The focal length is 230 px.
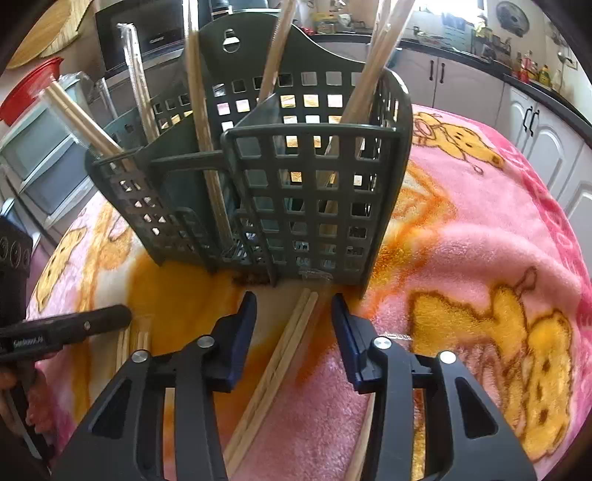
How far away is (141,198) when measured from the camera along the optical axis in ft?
0.37

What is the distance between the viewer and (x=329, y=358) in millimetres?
116

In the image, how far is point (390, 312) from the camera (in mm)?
128

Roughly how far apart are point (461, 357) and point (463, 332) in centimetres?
1.7

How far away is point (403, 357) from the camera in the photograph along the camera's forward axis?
2.63 inches

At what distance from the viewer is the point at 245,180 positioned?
8.8cm

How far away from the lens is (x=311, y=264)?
12.9 centimetres

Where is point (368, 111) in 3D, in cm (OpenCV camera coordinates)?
(3.7, -6.6, 9.5)

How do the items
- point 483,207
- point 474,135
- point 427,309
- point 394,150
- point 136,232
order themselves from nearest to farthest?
point 394,150 < point 427,309 < point 136,232 < point 483,207 < point 474,135

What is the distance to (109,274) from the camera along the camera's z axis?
174 mm

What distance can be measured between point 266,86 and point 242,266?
0.370 feet

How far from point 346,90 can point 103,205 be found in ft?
1.21

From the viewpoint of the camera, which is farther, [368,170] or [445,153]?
[445,153]

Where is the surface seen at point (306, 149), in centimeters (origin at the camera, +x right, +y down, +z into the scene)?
(0.5, -3.2, 7.3)

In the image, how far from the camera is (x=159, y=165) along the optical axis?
88 mm

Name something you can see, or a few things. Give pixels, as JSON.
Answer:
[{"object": "basket", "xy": [296, 207]}]

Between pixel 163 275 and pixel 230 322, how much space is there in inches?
4.40

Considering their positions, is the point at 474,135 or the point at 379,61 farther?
the point at 474,135
